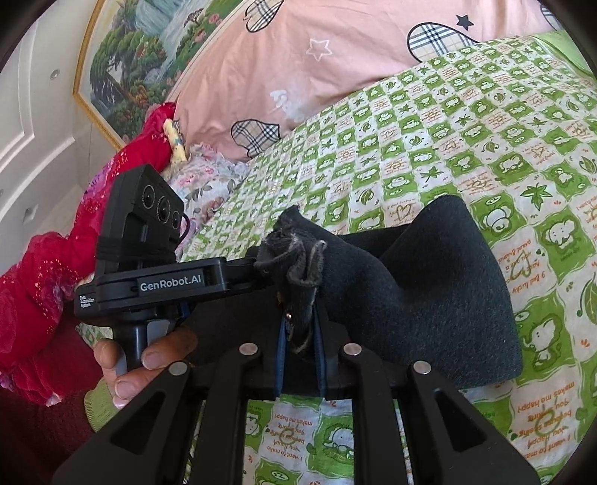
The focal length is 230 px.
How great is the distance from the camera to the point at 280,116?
52.7 centimetres

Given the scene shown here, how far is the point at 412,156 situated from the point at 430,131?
0.066 metres

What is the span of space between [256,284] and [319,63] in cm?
51.7

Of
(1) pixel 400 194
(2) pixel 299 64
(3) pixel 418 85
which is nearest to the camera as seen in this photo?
(1) pixel 400 194

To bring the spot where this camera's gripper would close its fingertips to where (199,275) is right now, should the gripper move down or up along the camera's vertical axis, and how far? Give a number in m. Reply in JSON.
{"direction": "up", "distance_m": 0.022}

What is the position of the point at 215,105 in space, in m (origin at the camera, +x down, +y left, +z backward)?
(-0.409, 0.234, -0.550)

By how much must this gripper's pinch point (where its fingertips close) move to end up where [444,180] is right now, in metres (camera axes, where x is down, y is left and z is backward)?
(-0.101, -0.147, -0.058)

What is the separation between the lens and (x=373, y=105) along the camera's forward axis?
36.2 centimetres

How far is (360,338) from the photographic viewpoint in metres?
0.111

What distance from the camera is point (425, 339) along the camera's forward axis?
9.3cm

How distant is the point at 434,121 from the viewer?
25.7cm

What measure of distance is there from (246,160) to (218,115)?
0.583ft

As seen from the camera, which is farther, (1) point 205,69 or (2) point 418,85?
(1) point 205,69

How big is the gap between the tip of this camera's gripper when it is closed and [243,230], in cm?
32.5

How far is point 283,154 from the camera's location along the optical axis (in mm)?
514

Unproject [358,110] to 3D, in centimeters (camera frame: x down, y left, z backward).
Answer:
(-26.7, -12.3, -38.5)

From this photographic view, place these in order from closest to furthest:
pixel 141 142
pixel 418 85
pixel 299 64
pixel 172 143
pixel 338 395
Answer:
pixel 338 395 → pixel 418 85 → pixel 299 64 → pixel 141 142 → pixel 172 143

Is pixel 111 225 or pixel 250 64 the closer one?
pixel 111 225

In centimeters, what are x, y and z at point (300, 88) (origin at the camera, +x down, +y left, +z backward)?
(-37.6, -1.1, -45.7)

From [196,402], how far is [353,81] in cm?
56.7

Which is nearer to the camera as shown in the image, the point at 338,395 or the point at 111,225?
the point at 338,395

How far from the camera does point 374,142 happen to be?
329 mm

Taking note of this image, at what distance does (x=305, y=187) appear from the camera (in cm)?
37.0

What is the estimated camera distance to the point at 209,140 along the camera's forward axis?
2.228ft

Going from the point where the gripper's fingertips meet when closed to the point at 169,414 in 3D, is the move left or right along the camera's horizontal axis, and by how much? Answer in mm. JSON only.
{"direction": "left", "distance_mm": 36}

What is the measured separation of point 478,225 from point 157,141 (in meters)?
0.874

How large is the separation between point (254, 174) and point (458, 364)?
1.934ft
